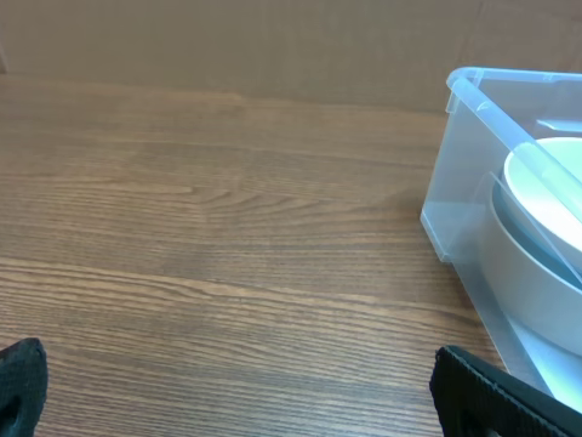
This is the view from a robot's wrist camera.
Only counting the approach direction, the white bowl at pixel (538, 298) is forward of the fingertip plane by 0.130 metres.
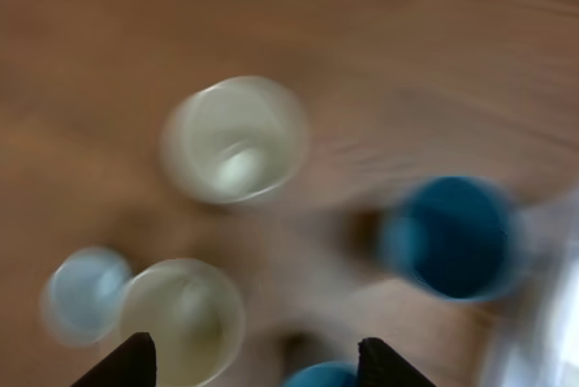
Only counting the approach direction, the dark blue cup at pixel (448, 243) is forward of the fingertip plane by 0.210 metres.
